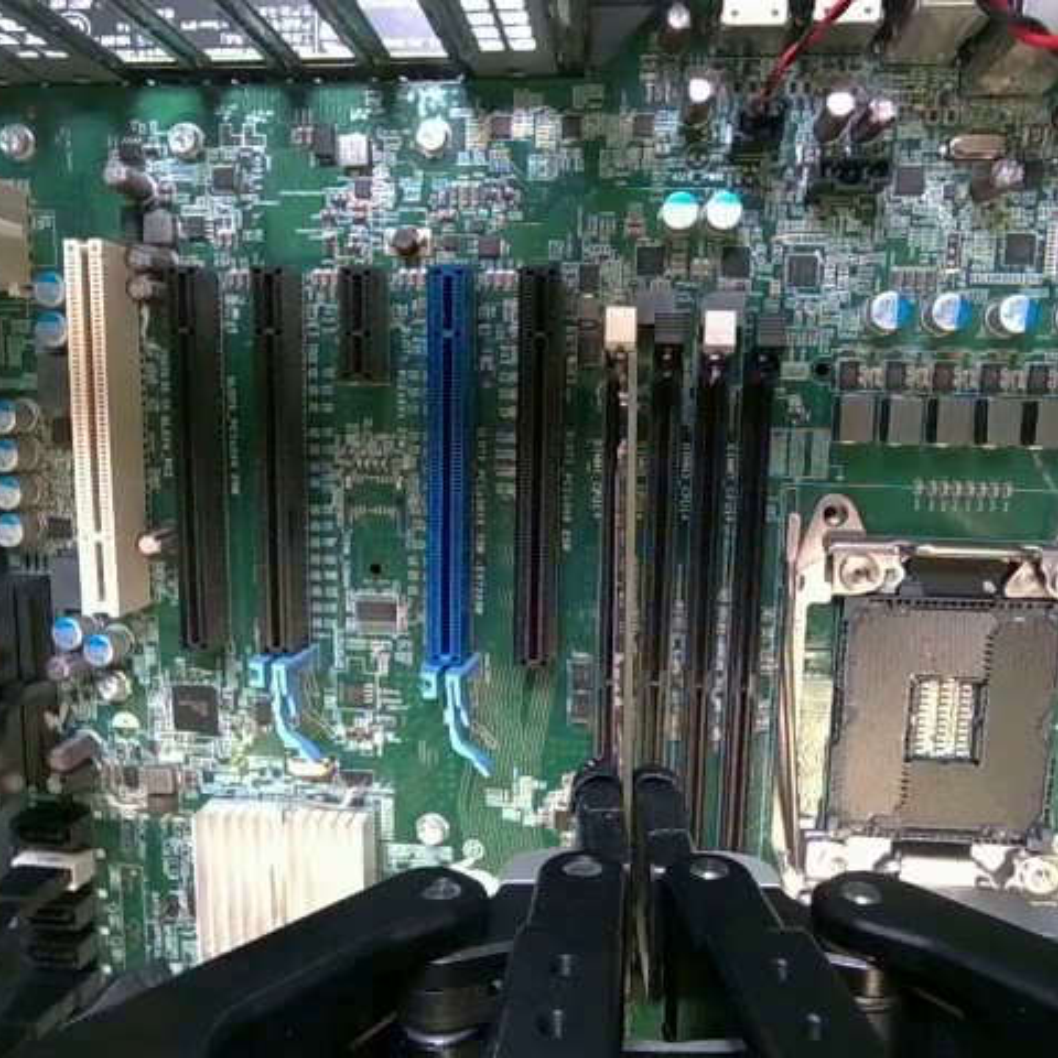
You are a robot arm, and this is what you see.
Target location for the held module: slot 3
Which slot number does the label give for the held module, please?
Slot 3
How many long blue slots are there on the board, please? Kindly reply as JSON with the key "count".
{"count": 1}
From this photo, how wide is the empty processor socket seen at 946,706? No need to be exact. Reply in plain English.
roughly 5 cm
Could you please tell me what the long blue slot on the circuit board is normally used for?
It is normally used for plugging an expansion card, such as a graphics card, into the computer.
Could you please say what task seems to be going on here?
A gripper seems to be inserting or removing a memory module on a computer motherboard.
